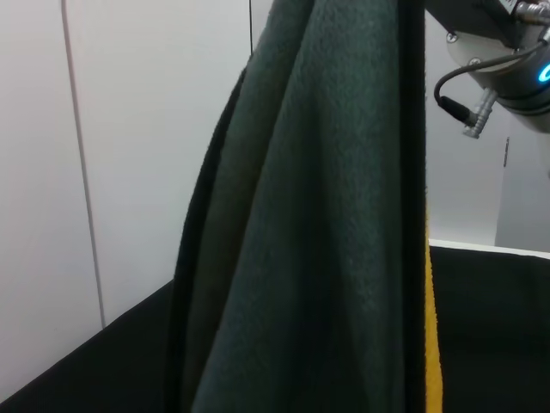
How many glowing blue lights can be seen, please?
One
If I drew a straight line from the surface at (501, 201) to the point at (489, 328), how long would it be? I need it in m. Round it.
around 0.29 m
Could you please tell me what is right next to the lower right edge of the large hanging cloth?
A strip of yellow material
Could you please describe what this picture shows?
A dark grey-green cloth with black edges hangs in front of a black surface and pale walls, with part of a robot arm at the upper right.
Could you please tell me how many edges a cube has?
12 edges
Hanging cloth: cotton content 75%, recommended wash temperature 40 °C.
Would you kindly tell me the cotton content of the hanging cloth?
75%
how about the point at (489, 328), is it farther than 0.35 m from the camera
yes
